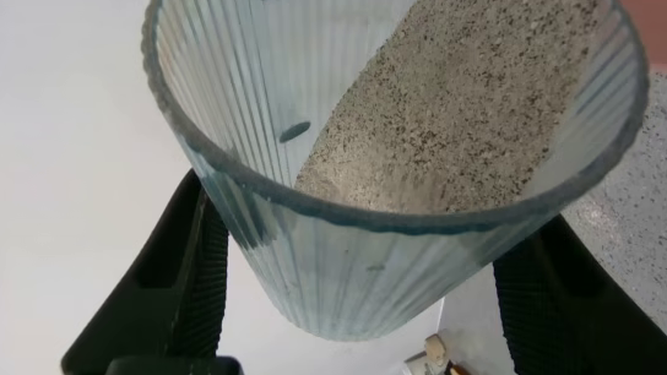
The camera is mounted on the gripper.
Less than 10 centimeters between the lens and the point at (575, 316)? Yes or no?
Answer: Yes
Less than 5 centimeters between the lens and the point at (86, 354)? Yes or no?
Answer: No
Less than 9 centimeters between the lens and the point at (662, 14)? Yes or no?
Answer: No
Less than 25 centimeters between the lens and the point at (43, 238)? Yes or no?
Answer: No
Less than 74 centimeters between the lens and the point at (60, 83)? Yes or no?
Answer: Yes
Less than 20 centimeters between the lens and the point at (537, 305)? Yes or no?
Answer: Yes
